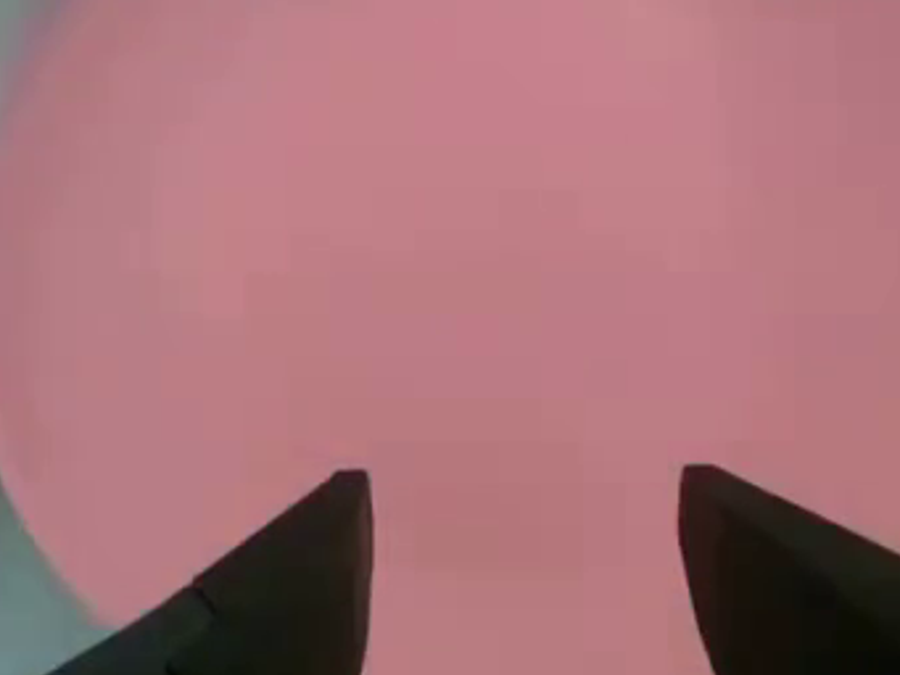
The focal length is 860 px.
Only counting the approach direction, the plate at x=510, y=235 is forward of the fingertip plane by eleven centimetres.
